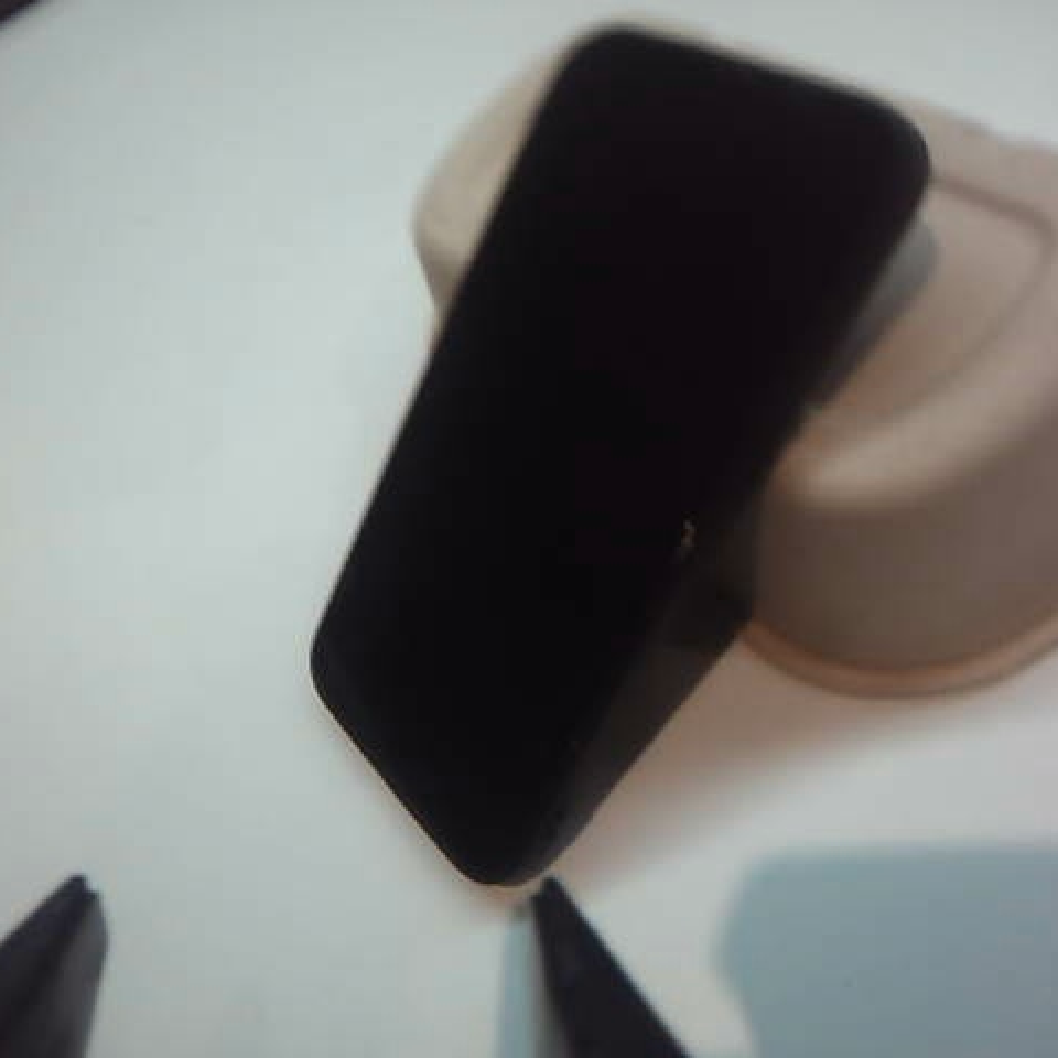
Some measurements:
After mirroring the image left-to-right, is the off-white rounded pulp stand seen at x=931, y=519 on the left or right side?
left
Which way should I slide the picture under the crop box to centre the off-white rounded pulp stand seen at x=931, y=519, right or left?
left
Suppose a toy car drives from the black phone straight to the photo's left side. Does it have to cross the middle of the photo?
yes
